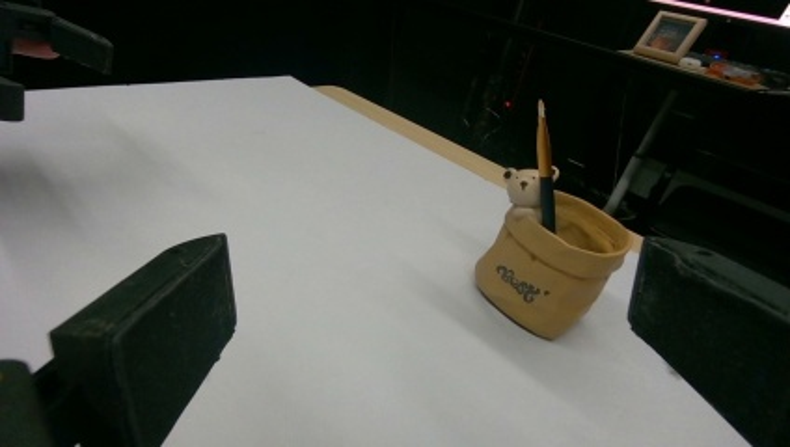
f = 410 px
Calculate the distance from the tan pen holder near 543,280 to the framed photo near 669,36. approx. 117.0 cm
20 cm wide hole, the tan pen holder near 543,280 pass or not yes
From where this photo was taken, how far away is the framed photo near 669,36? approx. 107.3 cm
